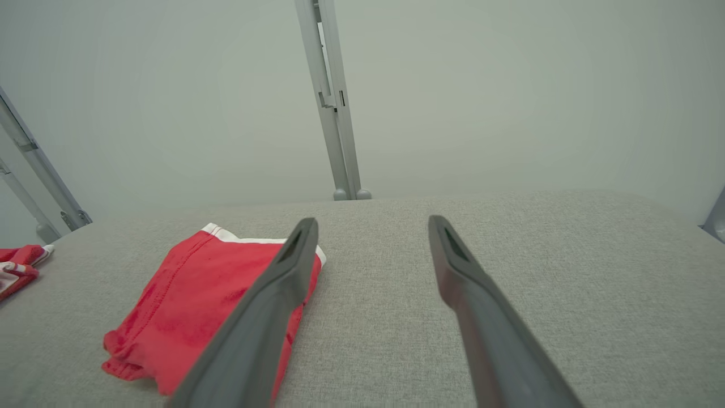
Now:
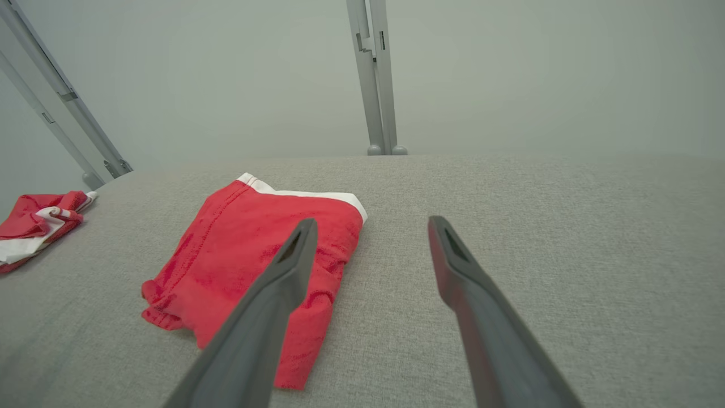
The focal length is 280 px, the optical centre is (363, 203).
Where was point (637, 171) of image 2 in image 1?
[559, 207]
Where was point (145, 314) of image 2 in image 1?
[105, 365]
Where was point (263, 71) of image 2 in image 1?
[232, 124]
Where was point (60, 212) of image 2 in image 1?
[14, 267]
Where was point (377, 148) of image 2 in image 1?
[342, 192]
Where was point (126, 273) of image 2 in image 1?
[83, 328]
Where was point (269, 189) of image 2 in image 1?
[233, 237]
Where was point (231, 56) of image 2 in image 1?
[201, 110]
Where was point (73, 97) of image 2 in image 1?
[33, 148]
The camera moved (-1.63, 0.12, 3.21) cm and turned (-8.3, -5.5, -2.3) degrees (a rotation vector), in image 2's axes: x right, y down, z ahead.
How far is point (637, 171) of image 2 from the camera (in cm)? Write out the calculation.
In image 1: (559, 207)
Lens distortion: too large to triangulate
Depth by eye ≈ 31.4 cm
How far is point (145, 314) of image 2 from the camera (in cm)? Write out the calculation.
In image 1: (105, 365)
Lens distortion: too large to triangulate
Depth by eye ≈ 21.3 cm
